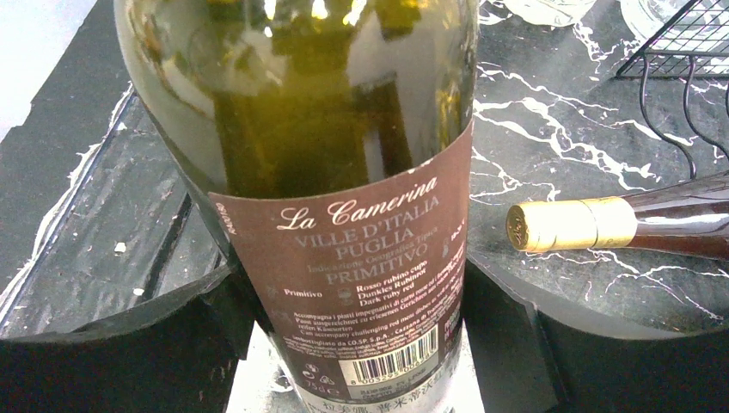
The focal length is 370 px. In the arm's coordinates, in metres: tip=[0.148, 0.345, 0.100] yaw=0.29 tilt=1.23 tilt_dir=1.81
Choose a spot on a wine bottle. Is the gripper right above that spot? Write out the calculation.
Wine bottle: at (671, 218)
Going straight down, the gripper lands at: (360, 258)
Gap right in the image ≈ 0.182 m
Gap up in the image ≈ 0.031 m
Image right, in the arm's axes = (cos(yaw), sin(yaw)) = (cos(0.29), sin(0.29)) = (0.958, 0.286)
Image up, in the arm's axes = (-sin(yaw), cos(yaw)) = (-0.286, 0.958)
Move = gap right × image right + gap up × image up = 0.182 × (0.958, 0.286) + 0.031 × (-0.286, 0.958) = (0.165, 0.082) m
Target = tip + move = (0.148, 0.345) + (0.165, 0.082) = (0.313, 0.427) m
Length of the move = √(0.165² + 0.082²) = 0.184 m
Lined up (within 0.02 m)? 0.184 ≥ 0.02, so no
